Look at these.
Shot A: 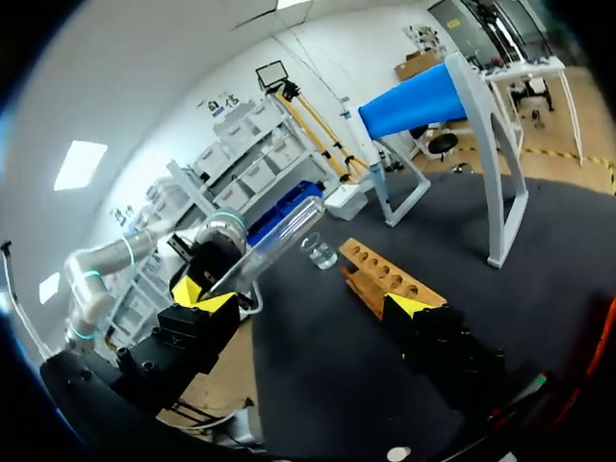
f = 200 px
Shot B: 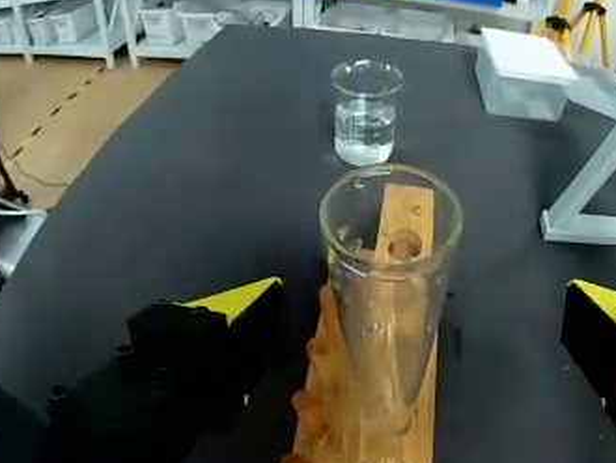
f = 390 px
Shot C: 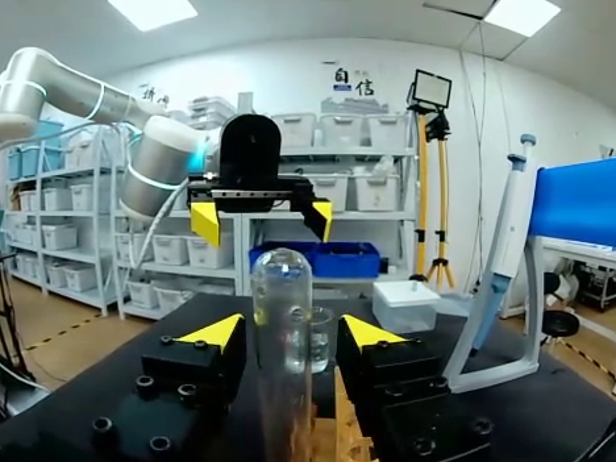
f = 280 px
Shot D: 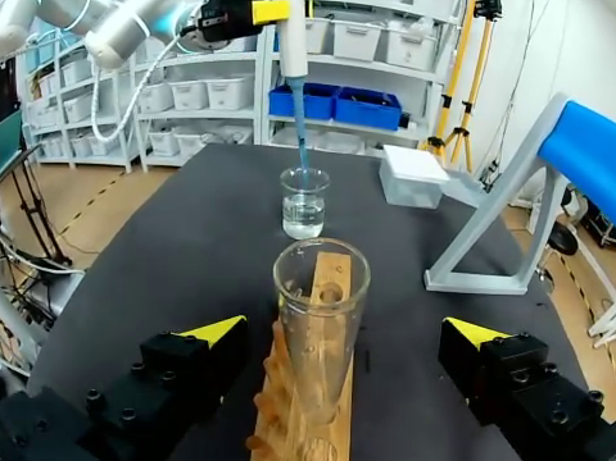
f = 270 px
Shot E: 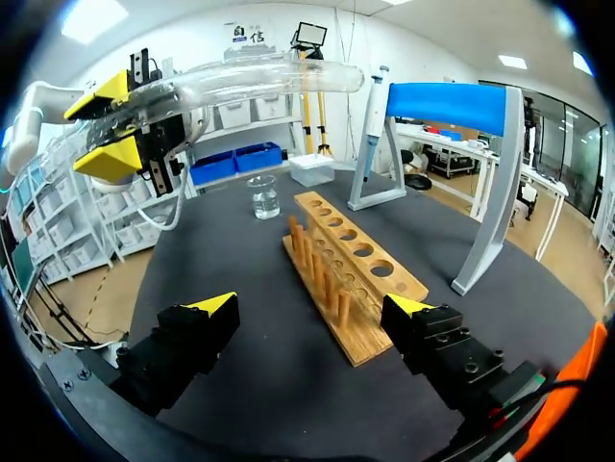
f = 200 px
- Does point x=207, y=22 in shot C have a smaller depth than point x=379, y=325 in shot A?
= no
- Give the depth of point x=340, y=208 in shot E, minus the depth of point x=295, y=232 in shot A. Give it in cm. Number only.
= 29.2
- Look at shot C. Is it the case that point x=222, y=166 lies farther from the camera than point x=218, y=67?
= no
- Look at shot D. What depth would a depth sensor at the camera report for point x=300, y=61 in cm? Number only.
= 24.2
